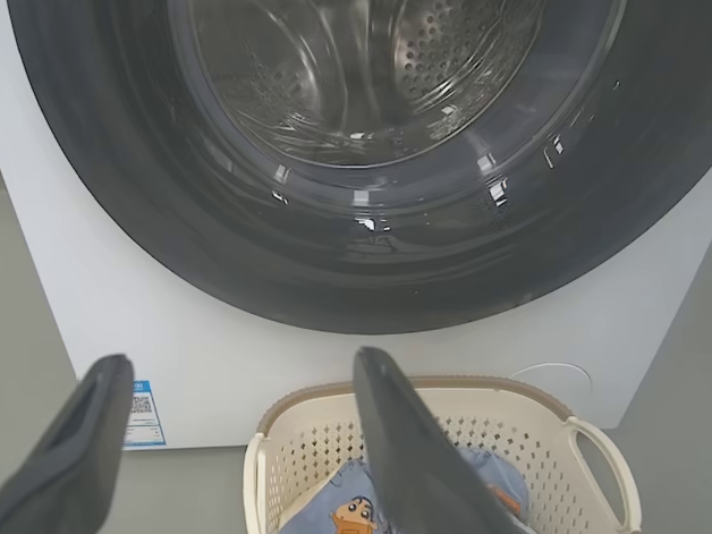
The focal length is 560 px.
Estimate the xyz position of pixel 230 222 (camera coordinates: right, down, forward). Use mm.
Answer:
(-94, -33, 410)

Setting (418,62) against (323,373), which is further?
(323,373)

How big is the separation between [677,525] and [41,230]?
63.6cm

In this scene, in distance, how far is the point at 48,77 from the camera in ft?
1.05

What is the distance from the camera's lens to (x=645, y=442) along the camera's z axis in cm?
65.8

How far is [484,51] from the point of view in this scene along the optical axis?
1.427 ft

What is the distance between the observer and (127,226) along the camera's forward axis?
0.39 meters

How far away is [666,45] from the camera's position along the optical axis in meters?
0.38

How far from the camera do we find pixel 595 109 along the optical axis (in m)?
0.40

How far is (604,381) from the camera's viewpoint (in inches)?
23.65

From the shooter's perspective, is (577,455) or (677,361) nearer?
(577,455)

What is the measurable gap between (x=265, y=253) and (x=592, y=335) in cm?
32.1

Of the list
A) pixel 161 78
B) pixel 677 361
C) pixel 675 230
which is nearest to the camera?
pixel 161 78

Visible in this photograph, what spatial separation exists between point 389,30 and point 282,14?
80 millimetres

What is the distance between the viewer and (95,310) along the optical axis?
1.511 ft

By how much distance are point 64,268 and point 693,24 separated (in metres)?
0.47

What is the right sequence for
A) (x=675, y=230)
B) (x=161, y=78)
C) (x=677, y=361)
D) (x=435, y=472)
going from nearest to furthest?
1. (x=435, y=472)
2. (x=161, y=78)
3. (x=675, y=230)
4. (x=677, y=361)

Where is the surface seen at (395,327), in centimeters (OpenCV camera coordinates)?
(3.0, 4.9, 46.8)

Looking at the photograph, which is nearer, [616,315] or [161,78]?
[161,78]

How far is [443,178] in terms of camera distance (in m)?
0.46

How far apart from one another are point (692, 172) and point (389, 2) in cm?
23.5

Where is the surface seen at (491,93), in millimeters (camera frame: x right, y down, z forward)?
(101, -132, 449)

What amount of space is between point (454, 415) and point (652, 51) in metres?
0.34
